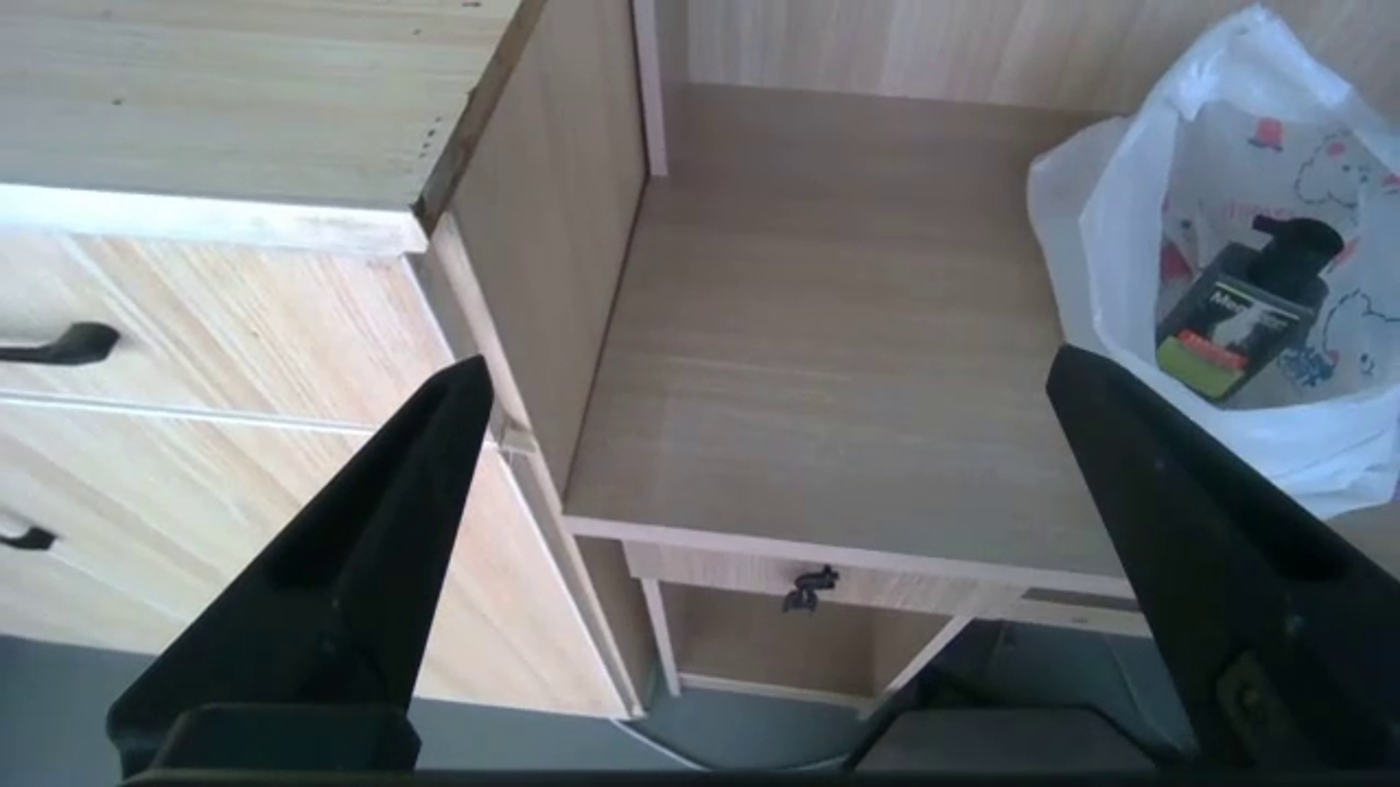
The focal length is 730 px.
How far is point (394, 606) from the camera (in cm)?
9.4
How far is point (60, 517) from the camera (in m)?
0.541
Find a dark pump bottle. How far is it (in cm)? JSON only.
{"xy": [1241, 315], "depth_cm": 44.7}
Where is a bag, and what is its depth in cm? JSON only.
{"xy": [1252, 141], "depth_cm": 56.0}
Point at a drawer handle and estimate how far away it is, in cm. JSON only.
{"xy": [84, 346], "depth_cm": 31.2}
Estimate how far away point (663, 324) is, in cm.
54.2
